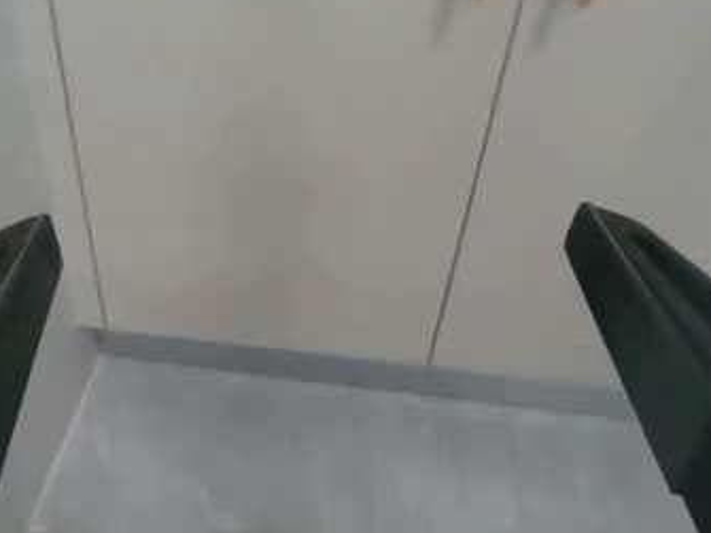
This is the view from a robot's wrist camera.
Which one is more in the foreground, the floor seen at [330, 489] or the spot at [603, 183]?
a) the spot at [603, 183]
b) the floor seen at [330, 489]
a)
Now find how far the spot at [639, 508] is from the floor seen at [330, 489].
a) 18 centimetres
b) 9 centimetres
c) 37 centimetres
c)
Quick one: how much further out is the spot at [639, 508] than the spot at [603, 143]?
a) 20 centimetres
b) 35 centimetres
a)
